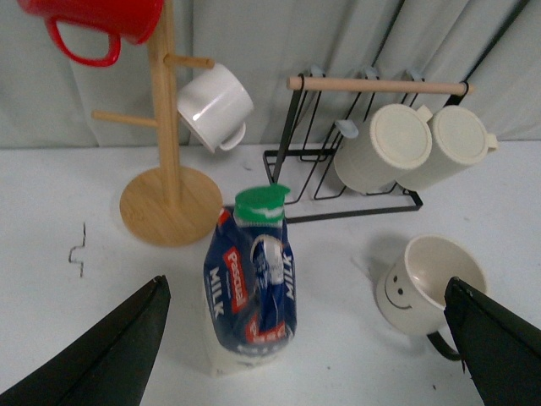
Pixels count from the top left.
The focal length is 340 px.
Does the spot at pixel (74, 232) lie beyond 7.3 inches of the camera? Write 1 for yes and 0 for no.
1
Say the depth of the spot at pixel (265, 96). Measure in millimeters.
~446 millimeters.
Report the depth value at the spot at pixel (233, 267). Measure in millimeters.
~248 millimeters.
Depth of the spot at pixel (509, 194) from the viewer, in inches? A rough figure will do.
~23 inches.
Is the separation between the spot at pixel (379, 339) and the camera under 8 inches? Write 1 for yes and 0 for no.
0
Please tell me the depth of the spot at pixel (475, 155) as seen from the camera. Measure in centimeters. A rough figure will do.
~38 centimeters.
